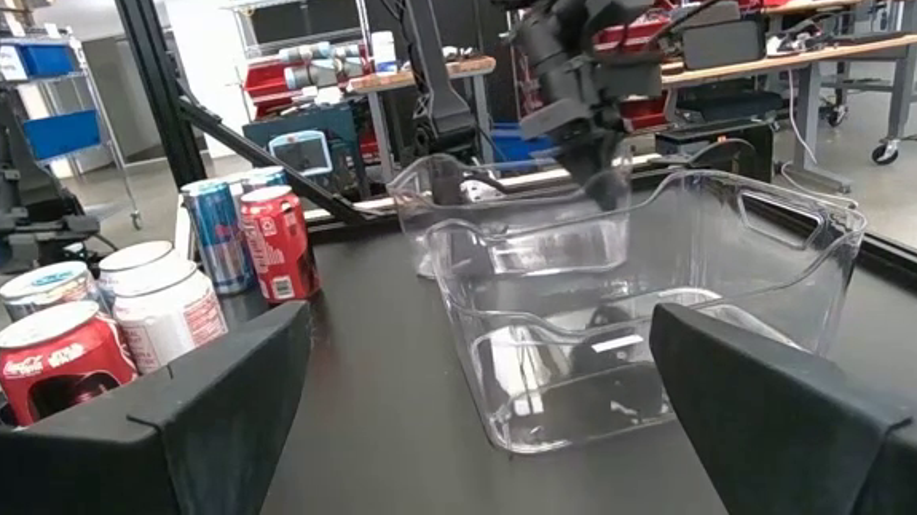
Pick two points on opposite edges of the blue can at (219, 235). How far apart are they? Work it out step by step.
Real size ≈ 14.0 cm
Opposite edges: (203, 180), (236, 291)
Size in pixels = √((236 - 203)² + (291 - 180)²) = 116 px
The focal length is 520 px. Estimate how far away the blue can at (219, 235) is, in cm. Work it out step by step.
Depth = focal length × real size / size in pixels = 520 × 14.0 / 116 = 62.8 cm
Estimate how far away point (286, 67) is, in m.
2.848
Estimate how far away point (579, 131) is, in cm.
46.7
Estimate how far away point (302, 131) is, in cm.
275.1
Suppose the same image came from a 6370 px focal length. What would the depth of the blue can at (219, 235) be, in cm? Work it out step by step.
Depth = focal length × real size / size in pixels = 6370 × 14.0 / 116 = 768.8 cm
